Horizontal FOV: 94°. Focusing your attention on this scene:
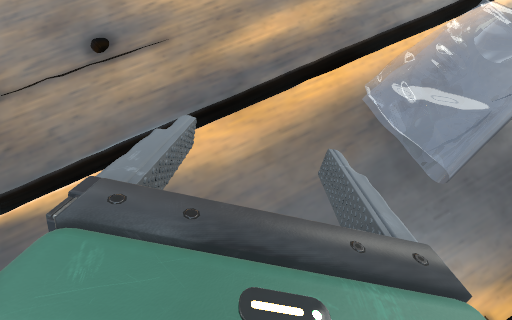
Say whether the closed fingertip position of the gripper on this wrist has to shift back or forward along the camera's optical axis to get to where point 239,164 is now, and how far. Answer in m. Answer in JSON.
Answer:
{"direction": "forward", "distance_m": 0.083}

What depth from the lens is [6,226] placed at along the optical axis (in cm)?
23.6

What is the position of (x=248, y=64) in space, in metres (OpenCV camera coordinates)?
(-0.009, -0.116, 0.289)

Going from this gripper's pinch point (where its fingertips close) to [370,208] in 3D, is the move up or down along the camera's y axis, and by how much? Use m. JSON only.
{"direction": "down", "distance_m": 0.034}

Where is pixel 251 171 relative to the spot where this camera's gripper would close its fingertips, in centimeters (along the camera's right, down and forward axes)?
(-0.8, 2.3, 8.3)

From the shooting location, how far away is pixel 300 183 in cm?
27.1

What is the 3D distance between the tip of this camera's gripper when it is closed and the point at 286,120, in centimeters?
10.8

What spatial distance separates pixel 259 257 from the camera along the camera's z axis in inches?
2.36

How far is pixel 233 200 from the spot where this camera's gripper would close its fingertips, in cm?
9.7

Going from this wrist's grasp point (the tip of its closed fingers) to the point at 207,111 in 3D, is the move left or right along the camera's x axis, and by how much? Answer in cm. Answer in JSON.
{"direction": "left", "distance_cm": 6.2}

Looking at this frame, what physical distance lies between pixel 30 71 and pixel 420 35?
0.479 metres

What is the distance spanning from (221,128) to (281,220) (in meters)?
0.211

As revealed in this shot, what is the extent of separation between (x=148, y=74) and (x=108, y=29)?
0.074 meters

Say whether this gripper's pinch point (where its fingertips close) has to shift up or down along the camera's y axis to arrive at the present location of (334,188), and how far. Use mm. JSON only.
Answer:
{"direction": "down", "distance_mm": 29}

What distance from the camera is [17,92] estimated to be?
25.8cm

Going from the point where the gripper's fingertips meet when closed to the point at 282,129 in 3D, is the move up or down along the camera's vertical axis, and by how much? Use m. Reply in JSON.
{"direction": "up", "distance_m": 0.026}

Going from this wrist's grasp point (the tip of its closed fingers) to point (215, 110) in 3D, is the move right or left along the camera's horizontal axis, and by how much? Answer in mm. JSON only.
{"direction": "left", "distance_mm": 54}

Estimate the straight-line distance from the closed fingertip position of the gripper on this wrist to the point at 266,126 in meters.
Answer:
0.098

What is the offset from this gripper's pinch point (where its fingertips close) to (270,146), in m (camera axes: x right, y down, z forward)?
(0.014, -0.006, 0.089)

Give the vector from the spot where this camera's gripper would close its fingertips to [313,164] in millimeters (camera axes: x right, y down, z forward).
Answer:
(64, 15, 91)
